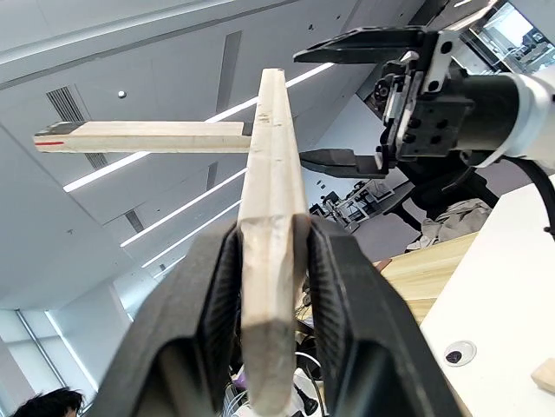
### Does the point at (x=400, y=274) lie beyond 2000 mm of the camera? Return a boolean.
false

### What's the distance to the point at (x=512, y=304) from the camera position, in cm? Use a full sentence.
The point at (x=512, y=304) sits 46.8 cm from the camera.

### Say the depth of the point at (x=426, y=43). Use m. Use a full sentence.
From the viewpoint of this photo, the point at (x=426, y=43) is 0.181 m away.

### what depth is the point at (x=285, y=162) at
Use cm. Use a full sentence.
The point at (x=285, y=162) is at a depth of 11.0 cm.

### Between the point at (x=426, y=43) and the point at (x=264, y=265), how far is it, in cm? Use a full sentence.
The direct distance between the point at (x=264, y=265) and the point at (x=426, y=43) works out to 19.8 cm.

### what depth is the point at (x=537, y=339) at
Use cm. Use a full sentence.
The point at (x=537, y=339) appears at a camera distance of 38.0 cm.

